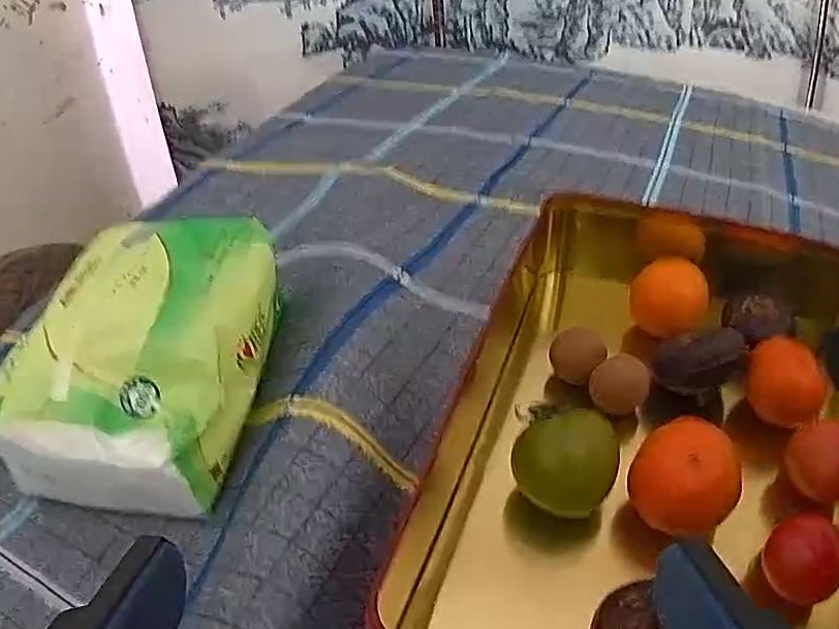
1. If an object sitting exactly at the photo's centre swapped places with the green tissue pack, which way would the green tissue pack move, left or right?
right
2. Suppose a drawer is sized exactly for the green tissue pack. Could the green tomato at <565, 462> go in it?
yes
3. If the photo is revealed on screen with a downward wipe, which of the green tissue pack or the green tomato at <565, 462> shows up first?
the green tissue pack
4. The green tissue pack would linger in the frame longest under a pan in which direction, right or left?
left
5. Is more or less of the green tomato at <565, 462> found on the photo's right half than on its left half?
more
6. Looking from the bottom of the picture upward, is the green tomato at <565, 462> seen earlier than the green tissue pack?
yes
